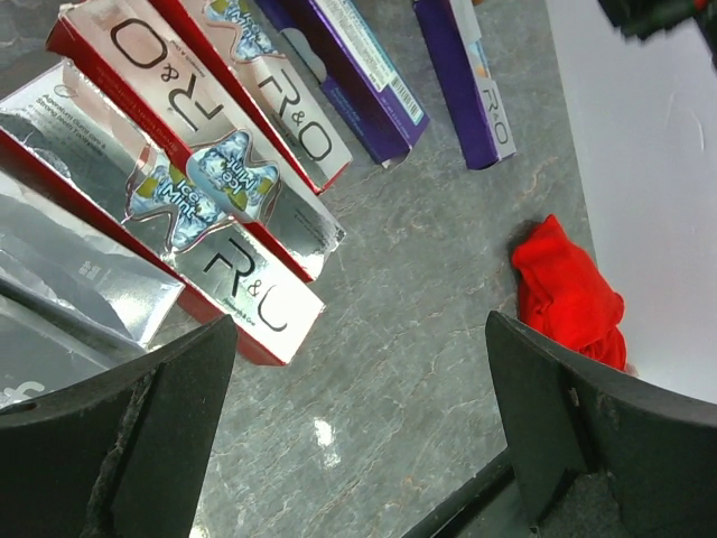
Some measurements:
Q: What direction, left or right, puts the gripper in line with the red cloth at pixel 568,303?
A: right
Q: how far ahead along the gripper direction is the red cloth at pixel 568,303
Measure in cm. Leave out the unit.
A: 21.8
